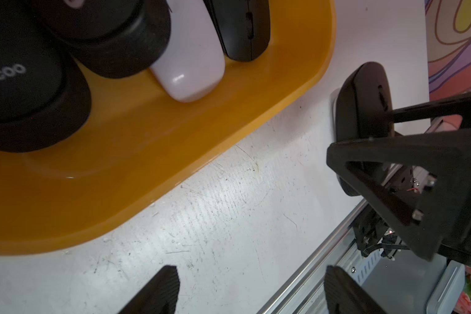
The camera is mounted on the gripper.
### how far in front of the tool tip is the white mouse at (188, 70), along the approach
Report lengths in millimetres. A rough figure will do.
94

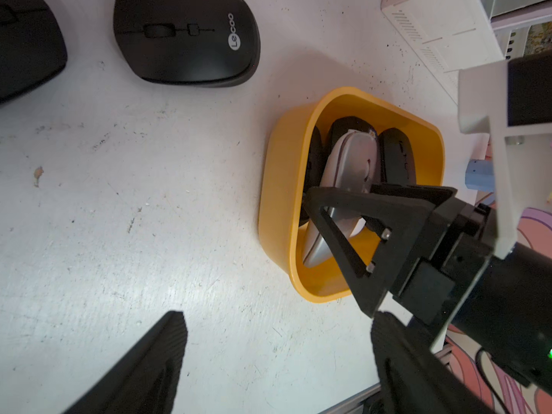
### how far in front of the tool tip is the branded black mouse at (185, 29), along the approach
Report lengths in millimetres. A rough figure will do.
118

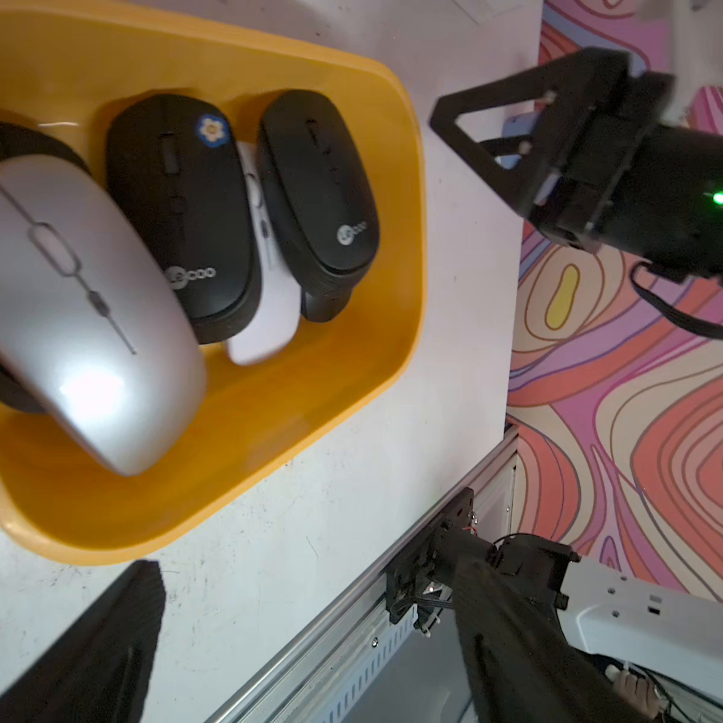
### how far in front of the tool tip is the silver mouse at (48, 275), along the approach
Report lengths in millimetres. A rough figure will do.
55

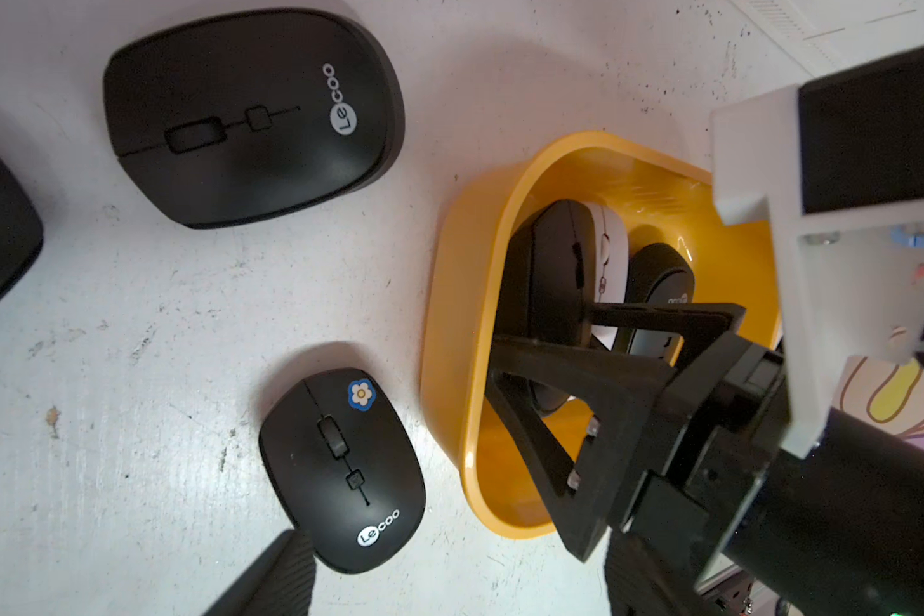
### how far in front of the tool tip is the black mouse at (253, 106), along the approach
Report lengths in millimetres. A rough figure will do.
87

